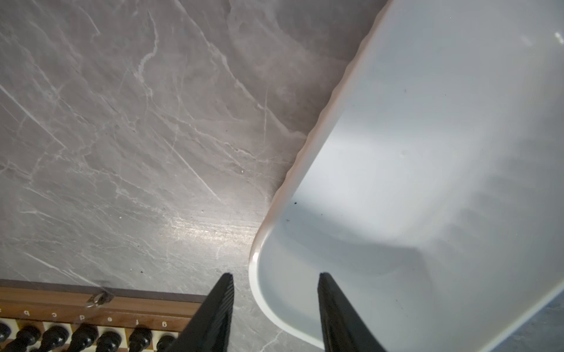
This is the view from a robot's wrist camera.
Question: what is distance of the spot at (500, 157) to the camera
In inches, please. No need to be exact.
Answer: The spot at (500, 157) sits about 6 in away.

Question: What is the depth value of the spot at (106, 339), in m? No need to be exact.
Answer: I'd say 0.18 m.

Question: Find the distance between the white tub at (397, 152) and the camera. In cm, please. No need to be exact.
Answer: Looks like 15 cm.

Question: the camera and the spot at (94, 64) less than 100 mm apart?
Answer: No

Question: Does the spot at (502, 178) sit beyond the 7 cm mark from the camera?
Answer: Yes

